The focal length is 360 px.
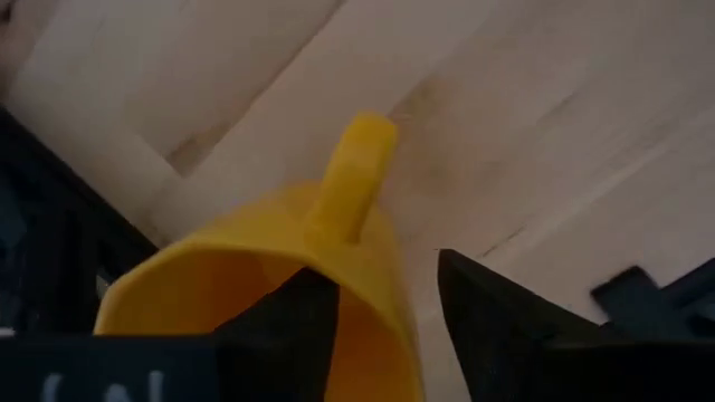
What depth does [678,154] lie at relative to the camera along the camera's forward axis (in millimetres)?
159

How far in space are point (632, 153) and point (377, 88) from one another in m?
0.119

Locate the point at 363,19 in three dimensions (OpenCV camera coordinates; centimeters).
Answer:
(0.2, -7.9, 15.3)

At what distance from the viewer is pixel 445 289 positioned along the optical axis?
0.099m

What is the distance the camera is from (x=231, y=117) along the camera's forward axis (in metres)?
0.172

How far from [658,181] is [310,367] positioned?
0.179 meters

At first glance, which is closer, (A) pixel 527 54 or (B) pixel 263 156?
(A) pixel 527 54

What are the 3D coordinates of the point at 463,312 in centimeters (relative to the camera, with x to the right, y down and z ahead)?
(2.5, 2.6, 8.7)

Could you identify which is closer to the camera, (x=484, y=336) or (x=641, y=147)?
(x=484, y=336)

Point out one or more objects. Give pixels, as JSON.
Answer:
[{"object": "handle", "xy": [358, 168]}, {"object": "orange mug", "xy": [280, 257]}]

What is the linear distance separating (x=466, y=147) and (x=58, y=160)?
0.197 metres

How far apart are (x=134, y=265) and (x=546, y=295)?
0.698 ft

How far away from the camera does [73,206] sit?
16.9 centimetres

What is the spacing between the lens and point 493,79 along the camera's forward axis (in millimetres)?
156

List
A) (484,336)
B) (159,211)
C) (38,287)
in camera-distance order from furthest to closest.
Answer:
1. (159,211)
2. (38,287)
3. (484,336)

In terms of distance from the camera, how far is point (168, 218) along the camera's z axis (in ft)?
0.634

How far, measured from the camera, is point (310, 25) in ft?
0.510

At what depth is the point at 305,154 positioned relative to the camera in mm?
175
